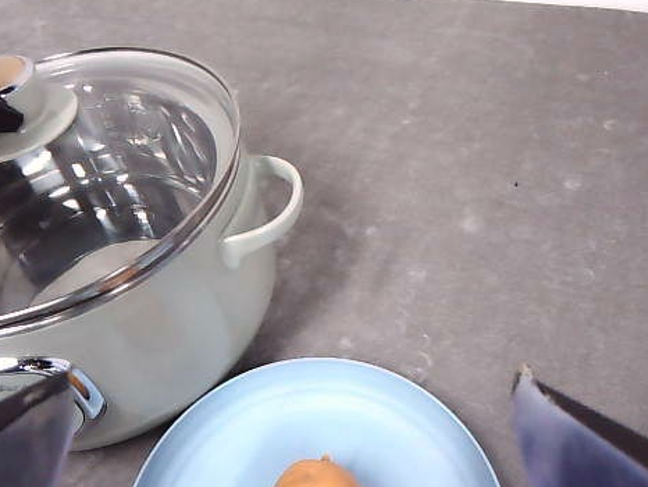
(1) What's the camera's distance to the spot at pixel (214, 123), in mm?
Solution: 361 millimeters
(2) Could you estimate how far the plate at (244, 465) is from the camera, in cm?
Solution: 36.2 centimeters
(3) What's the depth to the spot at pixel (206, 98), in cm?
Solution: 37.4 centimeters
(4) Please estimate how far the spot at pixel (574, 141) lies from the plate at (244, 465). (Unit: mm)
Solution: 373 millimeters
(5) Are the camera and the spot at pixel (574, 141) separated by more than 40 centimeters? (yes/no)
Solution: yes
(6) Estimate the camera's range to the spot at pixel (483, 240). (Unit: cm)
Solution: 47.1 centimeters
